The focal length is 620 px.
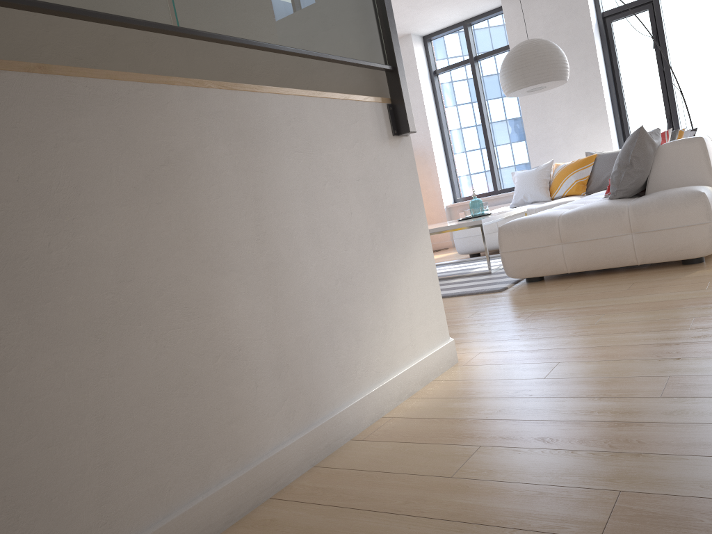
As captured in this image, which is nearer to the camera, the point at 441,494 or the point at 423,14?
the point at 441,494

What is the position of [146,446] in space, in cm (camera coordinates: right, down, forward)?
(-44, 37, 129)

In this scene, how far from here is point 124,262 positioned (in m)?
1.30

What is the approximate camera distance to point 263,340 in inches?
63.3

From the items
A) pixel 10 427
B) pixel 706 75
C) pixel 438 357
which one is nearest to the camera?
pixel 10 427

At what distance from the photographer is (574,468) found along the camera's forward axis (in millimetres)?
1363

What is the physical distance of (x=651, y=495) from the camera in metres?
1.19

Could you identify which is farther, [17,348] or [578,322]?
[578,322]

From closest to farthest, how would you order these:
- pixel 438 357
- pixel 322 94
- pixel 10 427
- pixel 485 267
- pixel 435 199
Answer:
1. pixel 10 427
2. pixel 322 94
3. pixel 438 357
4. pixel 485 267
5. pixel 435 199

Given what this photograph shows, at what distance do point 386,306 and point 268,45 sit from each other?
918mm

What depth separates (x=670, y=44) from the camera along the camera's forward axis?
7.19m

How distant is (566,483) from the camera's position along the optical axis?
1301 mm

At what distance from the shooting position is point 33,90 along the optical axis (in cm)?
118

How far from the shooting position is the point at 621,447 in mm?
1417

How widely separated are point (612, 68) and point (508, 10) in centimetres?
146

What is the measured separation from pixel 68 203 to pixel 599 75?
7249mm

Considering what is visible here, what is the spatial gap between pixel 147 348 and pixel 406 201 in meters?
1.25

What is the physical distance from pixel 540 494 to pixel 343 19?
157cm

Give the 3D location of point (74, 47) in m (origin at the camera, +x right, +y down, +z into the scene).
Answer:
(-0.99, -0.77, 2.16)

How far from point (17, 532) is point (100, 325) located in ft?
1.27

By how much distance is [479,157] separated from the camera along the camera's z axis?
871 cm

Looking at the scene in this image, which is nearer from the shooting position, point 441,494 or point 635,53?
point 441,494

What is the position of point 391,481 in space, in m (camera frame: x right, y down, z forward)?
(0.08, 0.52, 1.49)
